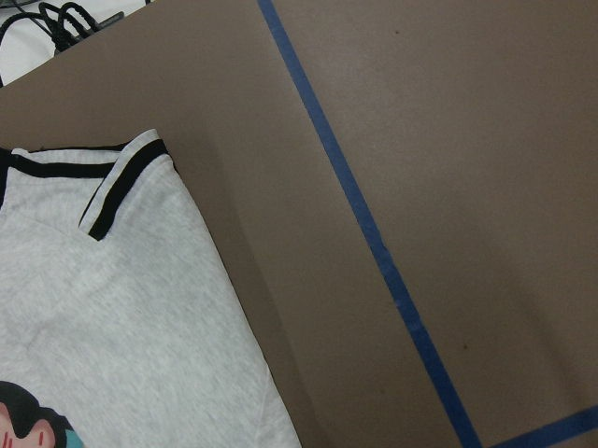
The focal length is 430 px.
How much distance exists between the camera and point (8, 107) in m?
0.377

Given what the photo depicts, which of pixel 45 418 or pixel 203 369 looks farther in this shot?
pixel 45 418

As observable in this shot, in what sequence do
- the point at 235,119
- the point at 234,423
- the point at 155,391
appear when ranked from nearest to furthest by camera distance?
the point at 234,423 → the point at 155,391 → the point at 235,119

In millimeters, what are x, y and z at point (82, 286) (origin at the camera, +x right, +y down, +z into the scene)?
(-153, 45, 304)

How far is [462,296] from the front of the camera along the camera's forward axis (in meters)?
0.258

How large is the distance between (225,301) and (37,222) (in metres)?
0.177

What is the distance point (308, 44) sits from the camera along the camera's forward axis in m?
0.322

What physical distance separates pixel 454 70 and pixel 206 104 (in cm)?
18.0

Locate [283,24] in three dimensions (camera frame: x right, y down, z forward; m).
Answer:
(-0.013, -0.152, 0.331)

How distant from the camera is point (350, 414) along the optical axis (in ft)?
0.844

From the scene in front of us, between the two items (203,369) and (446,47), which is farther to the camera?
(446,47)

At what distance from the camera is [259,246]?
295 mm

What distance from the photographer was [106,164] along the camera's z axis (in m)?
0.333

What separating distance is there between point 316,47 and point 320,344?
0.699 feet

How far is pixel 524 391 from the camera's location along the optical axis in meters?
0.240

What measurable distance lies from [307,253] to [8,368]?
0.238 meters

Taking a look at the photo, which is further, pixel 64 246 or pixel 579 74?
pixel 64 246

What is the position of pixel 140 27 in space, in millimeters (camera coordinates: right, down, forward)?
(-134, -164, 363)

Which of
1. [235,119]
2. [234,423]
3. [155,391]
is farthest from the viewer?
[235,119]

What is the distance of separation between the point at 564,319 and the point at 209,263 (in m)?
0.214

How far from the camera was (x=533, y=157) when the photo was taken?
268mm

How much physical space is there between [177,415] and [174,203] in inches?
5.39

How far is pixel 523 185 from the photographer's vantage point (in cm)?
26.5
